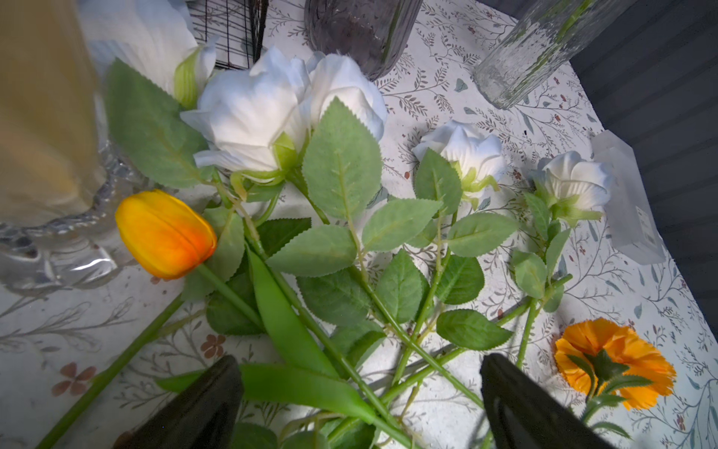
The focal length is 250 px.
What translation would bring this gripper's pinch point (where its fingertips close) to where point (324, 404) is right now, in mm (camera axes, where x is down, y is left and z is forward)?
(44, 19, 45)

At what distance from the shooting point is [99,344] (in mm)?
126

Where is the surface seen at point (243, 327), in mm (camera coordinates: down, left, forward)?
(54, 64, 140)

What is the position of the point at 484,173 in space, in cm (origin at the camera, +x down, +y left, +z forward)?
(-4.1, -11.0, 22.0)

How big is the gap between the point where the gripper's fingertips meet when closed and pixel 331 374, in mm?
64

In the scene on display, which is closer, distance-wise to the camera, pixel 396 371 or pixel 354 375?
pixel 354 375

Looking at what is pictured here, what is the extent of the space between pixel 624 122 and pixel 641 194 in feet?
0.671

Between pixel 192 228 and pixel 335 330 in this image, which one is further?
pixel 335 330

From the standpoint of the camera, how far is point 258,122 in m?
0.125

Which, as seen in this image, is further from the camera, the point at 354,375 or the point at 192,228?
the point at 354,375

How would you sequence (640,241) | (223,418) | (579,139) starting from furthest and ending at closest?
1. (579,139)
2. (640,241)
3. (223,418)

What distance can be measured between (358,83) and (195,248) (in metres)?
0.136

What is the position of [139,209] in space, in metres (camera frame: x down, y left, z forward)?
(-0.006, 0.104, 0.119)

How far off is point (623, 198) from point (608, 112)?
269mm

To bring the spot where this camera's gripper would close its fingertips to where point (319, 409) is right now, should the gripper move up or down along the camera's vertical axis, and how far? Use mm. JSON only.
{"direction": "down", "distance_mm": 56}

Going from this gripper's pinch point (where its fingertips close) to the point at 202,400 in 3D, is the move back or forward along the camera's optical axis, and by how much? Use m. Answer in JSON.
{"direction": "back", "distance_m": 0.023}

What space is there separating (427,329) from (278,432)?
0.121 meters

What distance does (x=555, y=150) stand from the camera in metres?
0.390

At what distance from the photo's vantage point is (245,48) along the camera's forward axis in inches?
8.41

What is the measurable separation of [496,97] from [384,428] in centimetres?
38.5

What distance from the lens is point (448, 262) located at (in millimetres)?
223

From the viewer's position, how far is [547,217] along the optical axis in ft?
0.877

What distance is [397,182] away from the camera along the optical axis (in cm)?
24.1

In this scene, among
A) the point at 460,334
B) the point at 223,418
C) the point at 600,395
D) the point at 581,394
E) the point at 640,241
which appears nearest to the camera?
the point at 223,418

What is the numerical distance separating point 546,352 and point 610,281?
0.579 feet

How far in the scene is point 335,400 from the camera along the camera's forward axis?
143 mm

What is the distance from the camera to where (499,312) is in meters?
0.239
